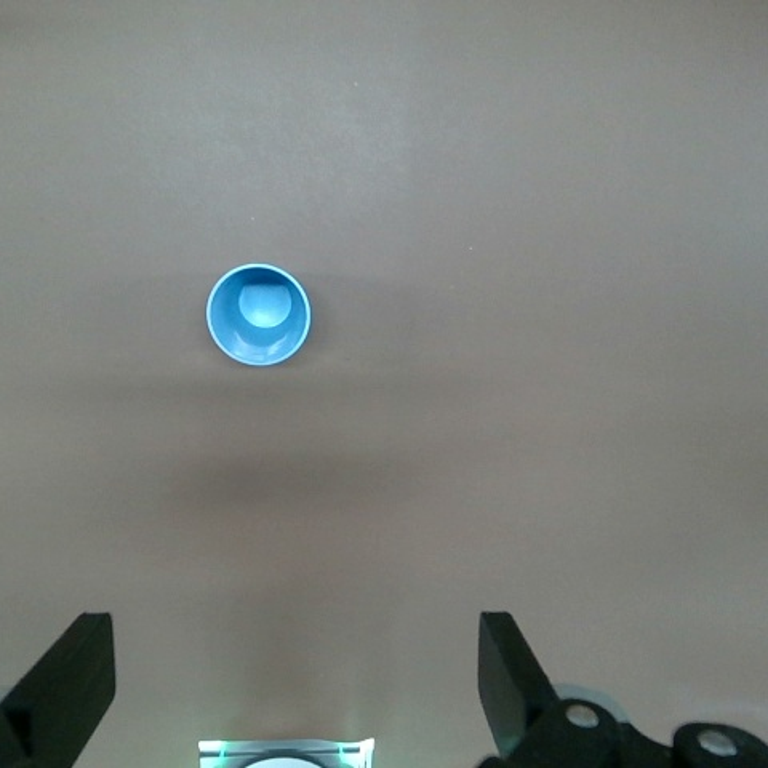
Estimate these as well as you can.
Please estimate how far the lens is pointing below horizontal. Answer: 74°.
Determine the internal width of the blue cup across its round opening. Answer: 0.077m.
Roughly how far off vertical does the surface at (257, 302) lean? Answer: 87°.
